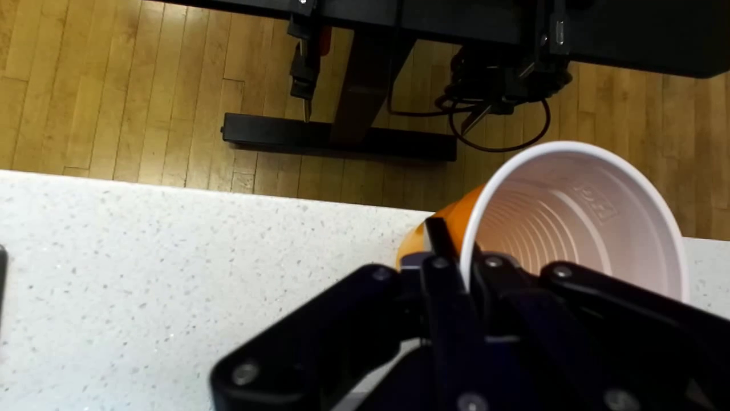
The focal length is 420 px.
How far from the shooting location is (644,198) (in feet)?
0.515

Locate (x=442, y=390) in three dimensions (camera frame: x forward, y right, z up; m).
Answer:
(0.074, 0.013, -0.032)

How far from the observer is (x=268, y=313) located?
26.4 cm

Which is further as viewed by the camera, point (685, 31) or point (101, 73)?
point (101, 73)

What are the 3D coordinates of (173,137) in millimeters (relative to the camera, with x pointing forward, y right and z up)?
(1107, -513, 180)

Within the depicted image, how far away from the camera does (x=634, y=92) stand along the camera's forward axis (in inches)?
47.34

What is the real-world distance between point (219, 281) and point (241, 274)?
0.014 m

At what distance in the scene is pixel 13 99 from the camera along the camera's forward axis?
3.497ft

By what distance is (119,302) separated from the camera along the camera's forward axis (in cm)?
25.1

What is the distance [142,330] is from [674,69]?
1.547 ft

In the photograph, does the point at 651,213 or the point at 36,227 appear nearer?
the point at 651,213

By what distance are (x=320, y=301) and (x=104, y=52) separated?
50.65 inches

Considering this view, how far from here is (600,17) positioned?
0.356m

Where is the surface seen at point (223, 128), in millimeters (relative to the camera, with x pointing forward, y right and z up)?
(1053, -362, 194)

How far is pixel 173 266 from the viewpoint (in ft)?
0.850

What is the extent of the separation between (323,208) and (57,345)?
174 mm

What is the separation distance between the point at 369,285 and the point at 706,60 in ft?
1.392

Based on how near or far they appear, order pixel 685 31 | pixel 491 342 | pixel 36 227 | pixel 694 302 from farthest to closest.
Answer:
pixel 685 31
pixel 694 302
pixel 36 227
pixel 491 342

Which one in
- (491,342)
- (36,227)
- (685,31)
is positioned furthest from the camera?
(685,31)

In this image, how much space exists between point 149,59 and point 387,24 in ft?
3.318

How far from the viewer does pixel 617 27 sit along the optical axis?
0.360 metres

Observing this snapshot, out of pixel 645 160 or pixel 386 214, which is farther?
pixel 645 160

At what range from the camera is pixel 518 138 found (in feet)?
3.838
